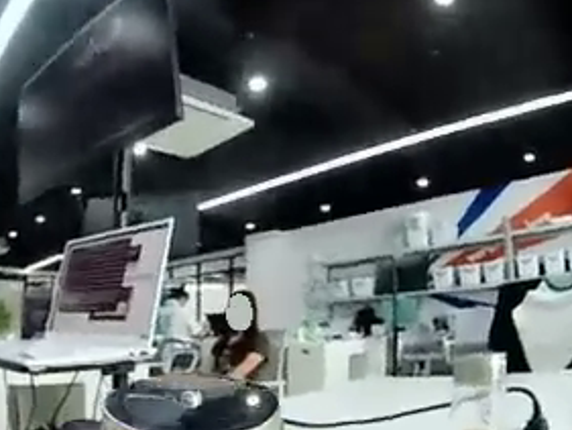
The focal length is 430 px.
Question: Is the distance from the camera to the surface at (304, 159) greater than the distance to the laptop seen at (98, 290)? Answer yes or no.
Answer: yes

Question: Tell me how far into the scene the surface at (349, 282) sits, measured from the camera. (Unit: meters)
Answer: Somewhere near 5.609 meters.

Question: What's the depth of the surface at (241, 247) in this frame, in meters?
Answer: 6.133 meters, roughly.

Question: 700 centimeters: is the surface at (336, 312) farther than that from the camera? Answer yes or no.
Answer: no

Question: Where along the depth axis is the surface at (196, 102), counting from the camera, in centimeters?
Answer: Estimated at 302.9 centimeters.

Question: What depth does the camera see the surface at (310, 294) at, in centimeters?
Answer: Its depth is about 566.8 centimeters.

